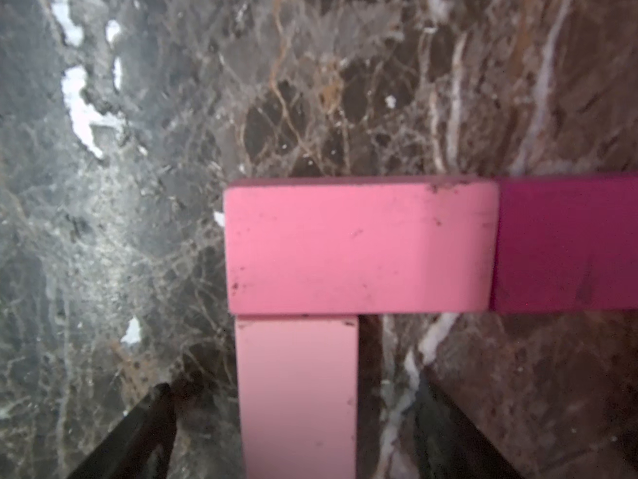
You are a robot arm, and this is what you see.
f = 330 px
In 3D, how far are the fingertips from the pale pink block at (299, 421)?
0.013 metres
